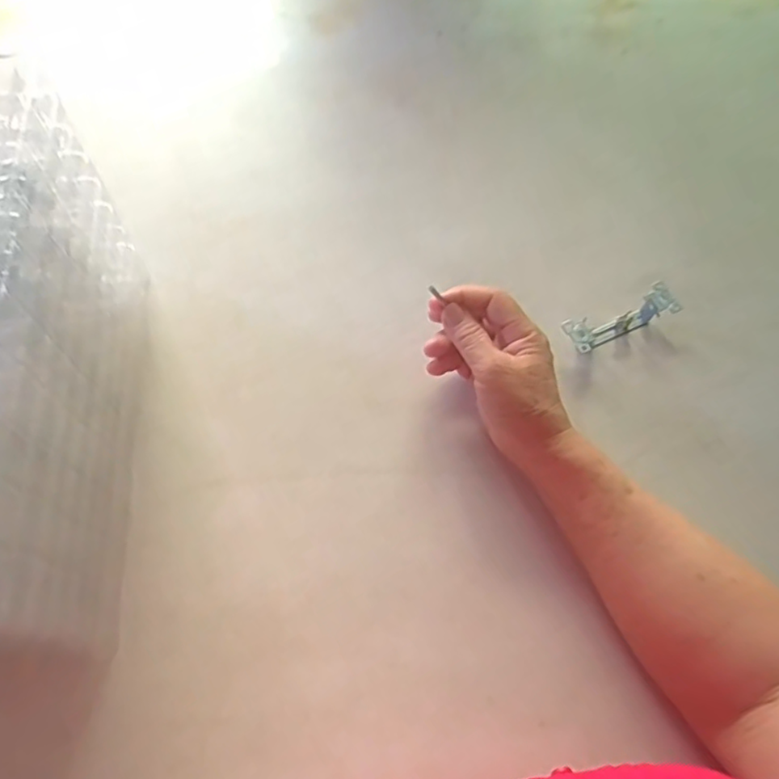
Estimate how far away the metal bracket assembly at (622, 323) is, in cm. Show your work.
Edge pixels: (570, 340), (674, 297)
Real size ≈ 9.8 cm
Size in the image = √((674 - 570)² + (340 - 297)²) = 113 px
Focal length ≈ 610 px
Depth = focal length · real size / size in the image = 610 · 9.8 / 113 = 52.9 cm
